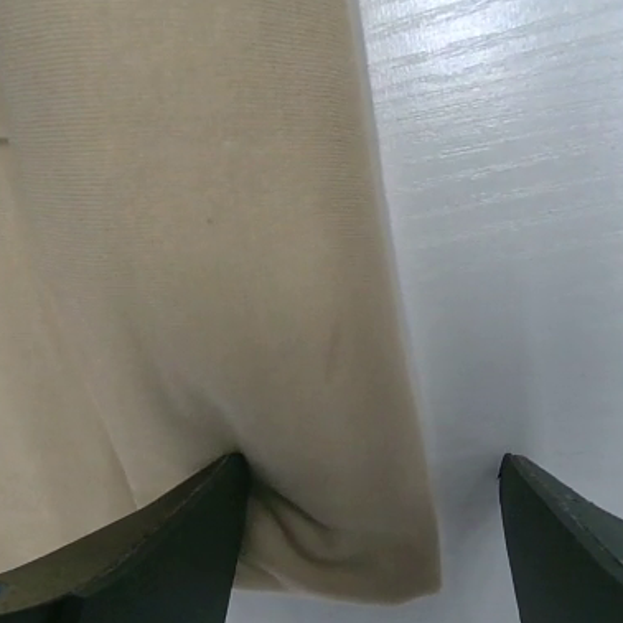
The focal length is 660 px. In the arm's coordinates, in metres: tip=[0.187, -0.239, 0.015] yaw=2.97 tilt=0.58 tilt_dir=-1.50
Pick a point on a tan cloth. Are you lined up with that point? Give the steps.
Tan cloth: at (127, 282)
Where the gripper would land: (374, 474)
Gap right in the picture ≈ -0.053 m
Gap up in the picture ≈ 0.045 m
Picture right, in the arm's axes = (cos(yaw), sin(yaw)) = (cos(2.97), sin(2.97)) = (-0.985, 0.171)
Picture up, in the arm's axes = (-sin(yaw), cos(yaw)) = (-0.171, -0.985)
Move = gap right × picture right + gap up × picture up = -0.053 × (-0.985, 0.171) + 0.045 × (-0.171, -0.985) = (0.045, -0.053) m
New position = tip + move = (0.187, -0.239) + (0.045, -0.053) = (0.232, -0.292) m
Length of the move = √(0.045² + (-0.053)²) = 0.070 m
Lined up (within 0.02 m)? 0.070 ≥ 0.02, so no
